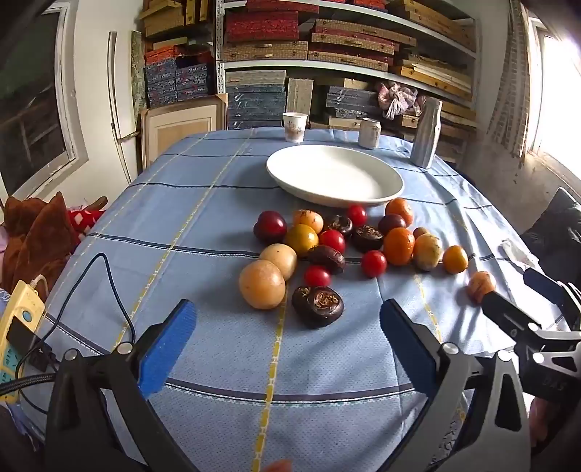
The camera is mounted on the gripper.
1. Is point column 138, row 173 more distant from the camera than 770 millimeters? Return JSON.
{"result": true}
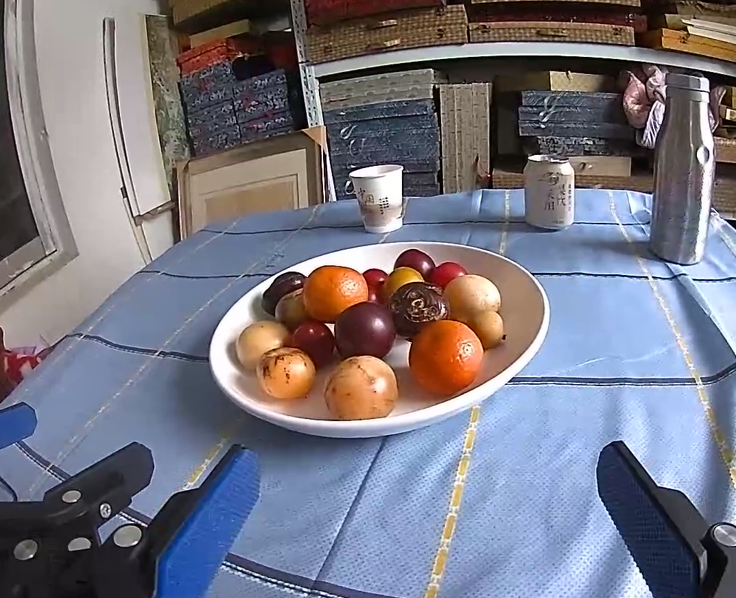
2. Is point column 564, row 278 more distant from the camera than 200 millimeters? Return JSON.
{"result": true}
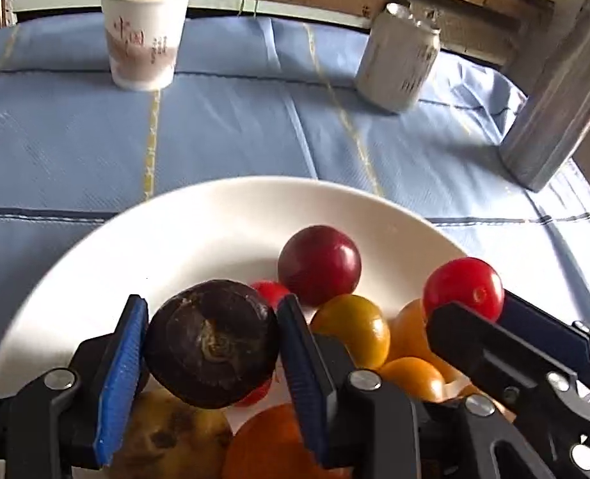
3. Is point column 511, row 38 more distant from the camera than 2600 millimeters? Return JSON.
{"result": false}
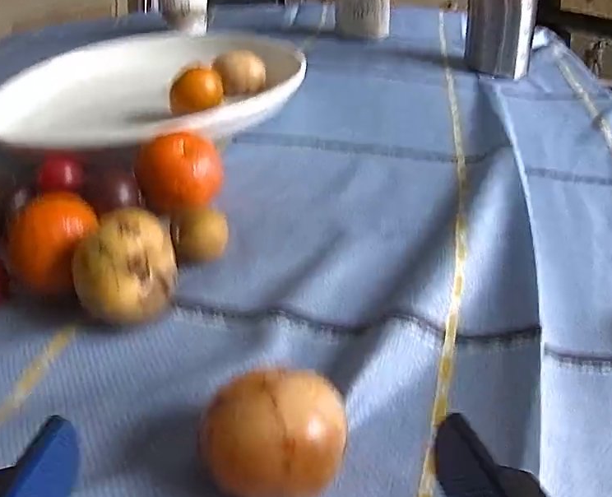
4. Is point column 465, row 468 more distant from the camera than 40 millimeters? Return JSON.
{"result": true}
